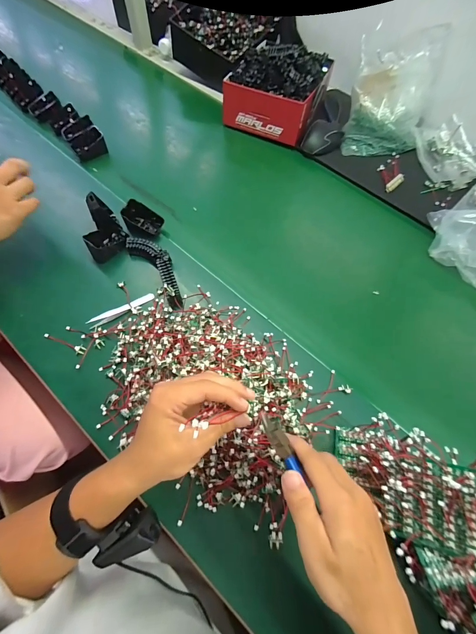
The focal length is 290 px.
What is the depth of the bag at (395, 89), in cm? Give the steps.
Opposite edges: (381, 22), (353, 155)
Real size across the view ≈ 31.2 cm
Size in the image = √((381 - 353)² + (155 - 22)²) = 136 px
Distance = focal length · real size / size in the image = 290 · 31.2 / 136 = 66.5 cm
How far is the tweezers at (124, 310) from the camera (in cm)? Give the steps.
Opposite edges: (88, 324), (154, 295)
Real size across the view ≈ 11.5 cm
Size in the image = √((154 - 88)² + (324 - 295)²) = 72 px
Distance = focal length · real size / size in the image = 290 · 11.5 / 72 = 46.3 cm
